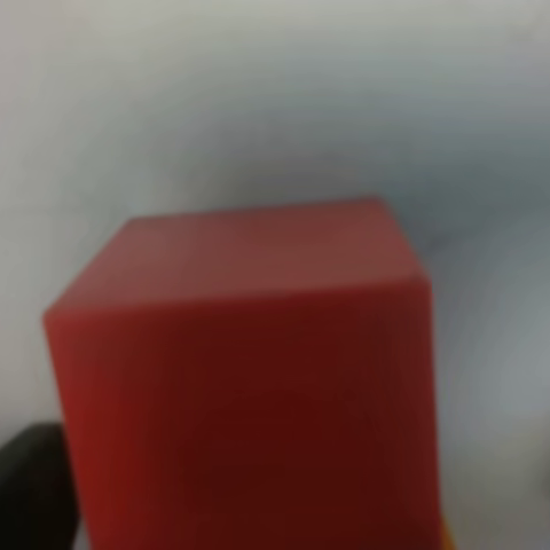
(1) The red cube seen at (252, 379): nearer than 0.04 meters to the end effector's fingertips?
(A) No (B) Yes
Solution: A
